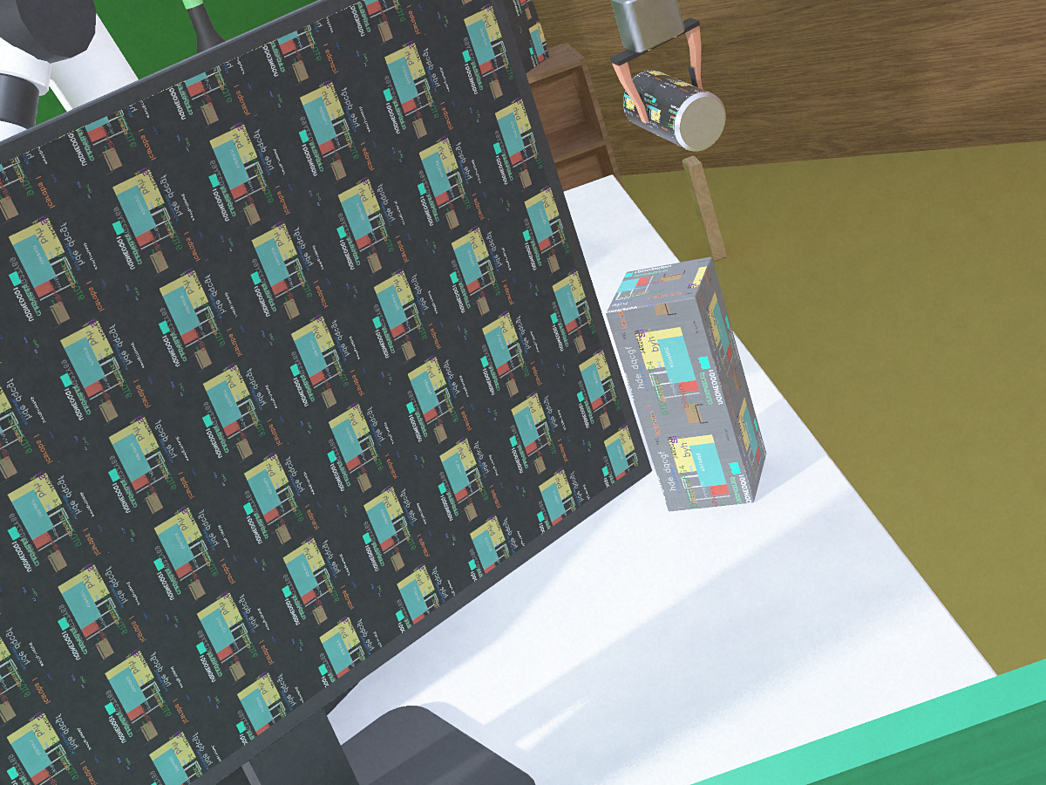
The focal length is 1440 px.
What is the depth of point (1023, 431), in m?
2.379
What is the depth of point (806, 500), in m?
1.107
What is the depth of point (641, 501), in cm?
118.2
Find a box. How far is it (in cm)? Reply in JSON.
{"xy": [688, 385], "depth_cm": 109.0}
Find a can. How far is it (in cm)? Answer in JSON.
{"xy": [677, 111], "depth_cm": 156.9}
